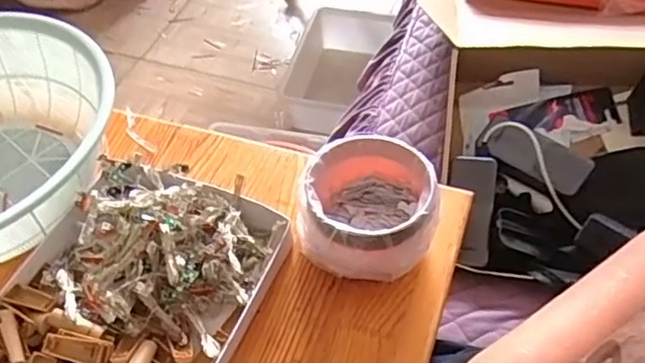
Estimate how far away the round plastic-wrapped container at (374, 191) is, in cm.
55.6
